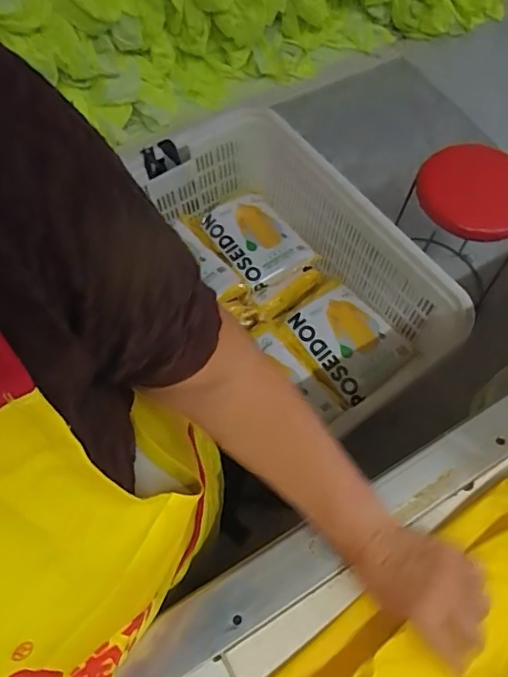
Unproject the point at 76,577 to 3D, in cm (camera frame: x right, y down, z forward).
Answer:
(-7.8, 10.5, 23.8)

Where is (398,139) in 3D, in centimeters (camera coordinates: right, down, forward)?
(46.4, -63.7, 165.4)

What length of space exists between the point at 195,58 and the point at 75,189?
1.80 meters

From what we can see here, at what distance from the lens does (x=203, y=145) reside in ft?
4.56

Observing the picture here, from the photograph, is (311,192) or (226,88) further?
(226,88)

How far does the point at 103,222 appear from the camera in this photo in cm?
21.6

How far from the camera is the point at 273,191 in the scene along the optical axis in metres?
1.39

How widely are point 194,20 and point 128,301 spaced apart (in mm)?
1748

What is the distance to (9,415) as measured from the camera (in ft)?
0.60

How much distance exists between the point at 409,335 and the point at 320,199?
405 millimetres

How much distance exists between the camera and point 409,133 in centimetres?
164.7

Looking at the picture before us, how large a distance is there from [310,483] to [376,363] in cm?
85.9

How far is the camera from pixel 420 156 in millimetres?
1612

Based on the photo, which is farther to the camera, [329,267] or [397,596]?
[329,267]

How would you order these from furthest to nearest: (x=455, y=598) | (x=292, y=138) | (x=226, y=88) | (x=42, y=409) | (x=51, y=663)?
(x=226, y=88), (x=292, y=138), (x=455, y=598), (x=51, y=663), (x=42, y=409)

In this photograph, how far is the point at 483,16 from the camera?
200.2cm

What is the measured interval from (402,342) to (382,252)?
22.0cm

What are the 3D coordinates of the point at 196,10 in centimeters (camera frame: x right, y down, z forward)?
(-17.7, -102.6, 164.3)

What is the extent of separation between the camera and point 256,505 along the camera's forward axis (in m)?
1.21

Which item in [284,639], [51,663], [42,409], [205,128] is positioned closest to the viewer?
[42,409]

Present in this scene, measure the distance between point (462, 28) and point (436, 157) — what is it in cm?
120.2

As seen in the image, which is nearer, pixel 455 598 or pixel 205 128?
pixel 455 598

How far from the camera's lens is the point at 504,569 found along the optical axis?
1.474 ft
